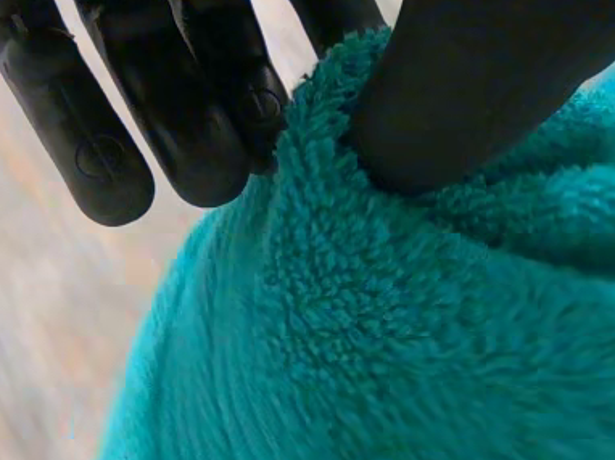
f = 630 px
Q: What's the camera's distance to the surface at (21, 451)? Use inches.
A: 21.8 in.
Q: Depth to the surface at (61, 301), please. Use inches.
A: 22.4 in.
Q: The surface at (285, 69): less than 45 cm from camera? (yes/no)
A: No.
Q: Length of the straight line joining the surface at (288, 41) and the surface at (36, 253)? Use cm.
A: 31.1 cm.
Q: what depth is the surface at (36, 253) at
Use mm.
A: 574 mm.
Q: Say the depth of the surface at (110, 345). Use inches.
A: 22.3 in.
